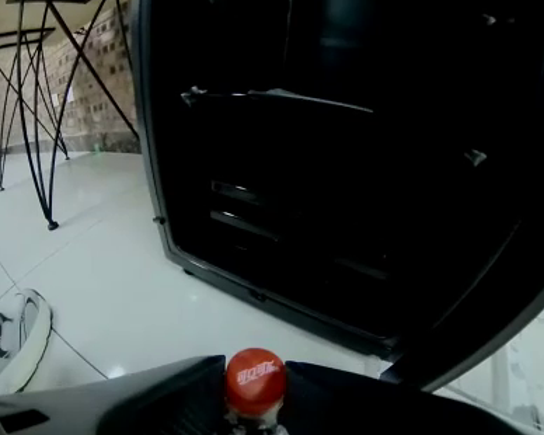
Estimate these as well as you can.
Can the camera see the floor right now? yep
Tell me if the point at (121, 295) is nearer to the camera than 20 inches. yep
